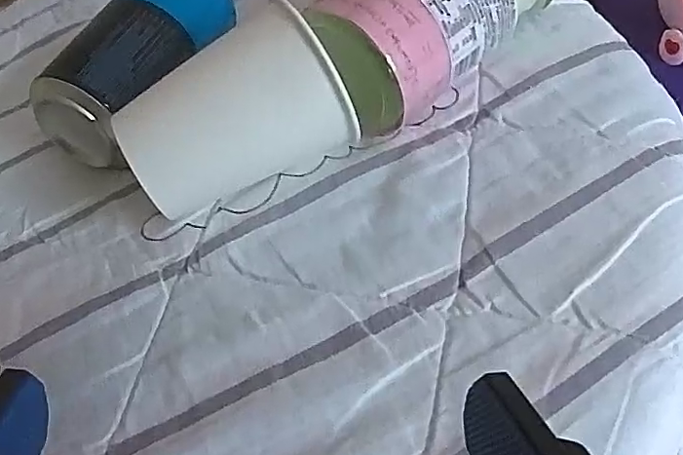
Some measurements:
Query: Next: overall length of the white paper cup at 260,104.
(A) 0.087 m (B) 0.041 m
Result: (A) 0.087 m
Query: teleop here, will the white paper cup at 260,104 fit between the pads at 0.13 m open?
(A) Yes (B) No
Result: (A) Yes
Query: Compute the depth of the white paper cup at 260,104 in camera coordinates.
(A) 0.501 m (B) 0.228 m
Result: (B) 0.228 m
